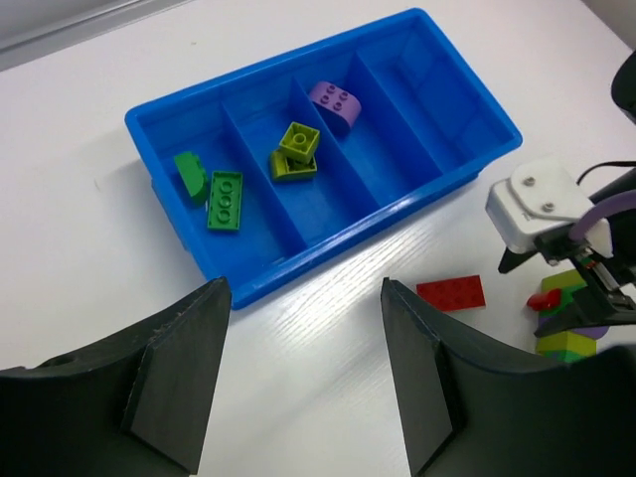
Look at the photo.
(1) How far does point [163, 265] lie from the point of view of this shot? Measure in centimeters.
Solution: About 38.6 cm.
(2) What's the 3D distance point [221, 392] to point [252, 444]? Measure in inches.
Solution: They're about 2.2 in apart.
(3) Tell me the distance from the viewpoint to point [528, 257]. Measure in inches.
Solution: Its depth is about 13.8 in.
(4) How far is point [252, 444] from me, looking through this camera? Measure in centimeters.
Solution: 35.0 cm, roughly.
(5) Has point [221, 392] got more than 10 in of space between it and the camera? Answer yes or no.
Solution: Yes
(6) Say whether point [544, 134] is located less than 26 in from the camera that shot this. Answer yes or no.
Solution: Yes
